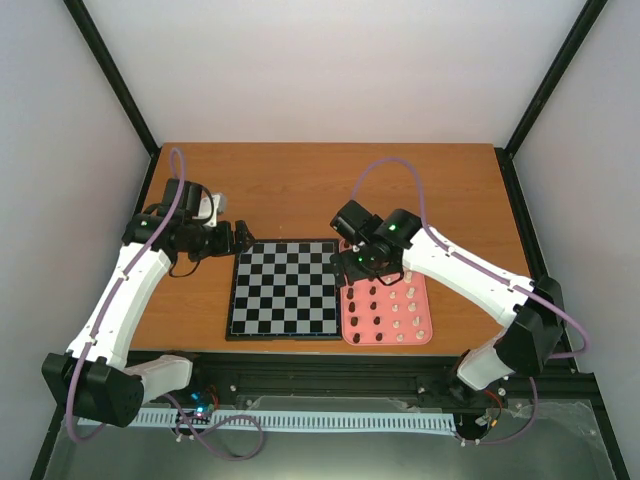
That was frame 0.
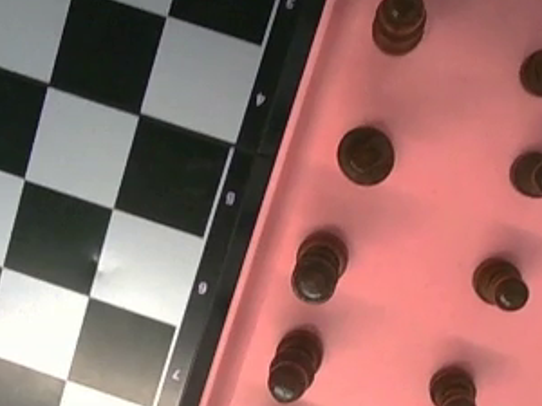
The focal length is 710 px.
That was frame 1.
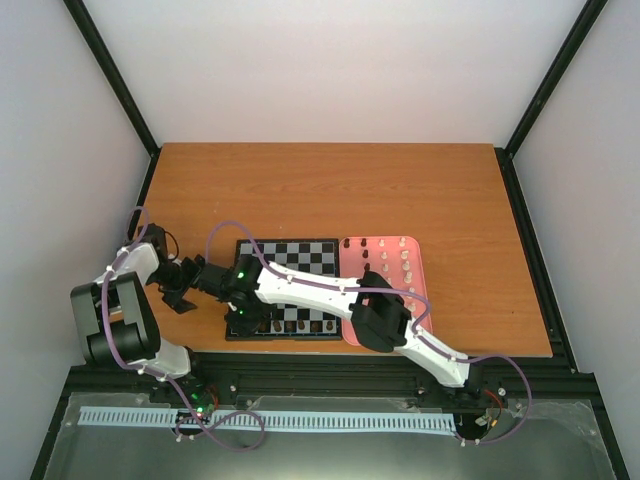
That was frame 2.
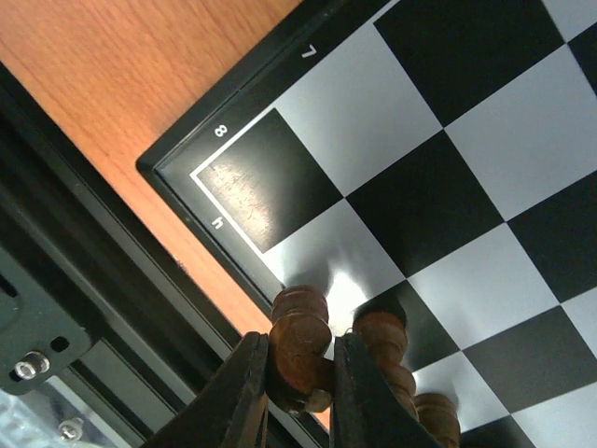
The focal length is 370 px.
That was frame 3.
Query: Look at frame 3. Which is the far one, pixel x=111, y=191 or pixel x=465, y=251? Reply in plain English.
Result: pixel x=111, y=191
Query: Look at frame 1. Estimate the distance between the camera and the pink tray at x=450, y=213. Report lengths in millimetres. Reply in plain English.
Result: I'd estimate 238 mm.
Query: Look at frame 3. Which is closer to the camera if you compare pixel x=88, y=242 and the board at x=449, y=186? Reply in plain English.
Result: The closer one is the board at x=449, y=186.
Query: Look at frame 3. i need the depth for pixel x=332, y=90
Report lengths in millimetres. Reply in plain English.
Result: Roughly 95 mm from the viewpoint.
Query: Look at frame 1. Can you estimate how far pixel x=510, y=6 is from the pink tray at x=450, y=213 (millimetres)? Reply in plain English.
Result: Somewhere around 70 mm.
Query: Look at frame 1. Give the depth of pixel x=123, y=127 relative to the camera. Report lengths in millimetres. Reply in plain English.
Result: The depth is 237 mm.
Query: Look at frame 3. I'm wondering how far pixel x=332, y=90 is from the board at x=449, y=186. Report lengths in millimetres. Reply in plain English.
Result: Around 41 mm.
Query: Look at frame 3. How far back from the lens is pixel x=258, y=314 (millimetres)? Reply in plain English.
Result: 144 mm or so.
